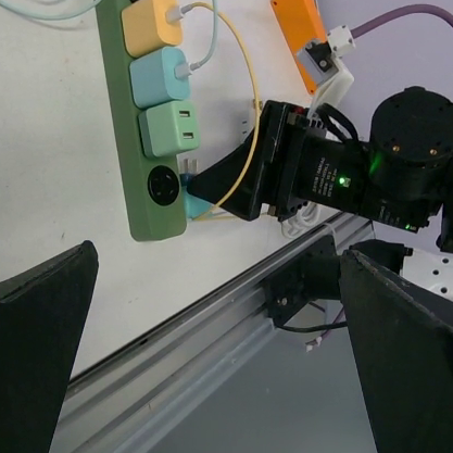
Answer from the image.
Q1. In the camera's view, would moving the gripper a little to the left bring it sideways nearer to the power strip?
A1. yes

Q2. Hand placement for shoving the plug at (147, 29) toward the gripper: left or right side of it, from the camera's view?
A2. left

Q3. Suppose the gripper picks items starting from the bottom of the frame and working up. Which of the plug or the power strip does it pick first?
A3. the power strip

Q4. Which of the power strip or the plug sits with a smaller gap to the image's lower border?
A4. the power strip

Q5. Measuring the plug's sideways offset from the gripper along the camera's left-to-right axis, is it negative or positive?
A5. negative

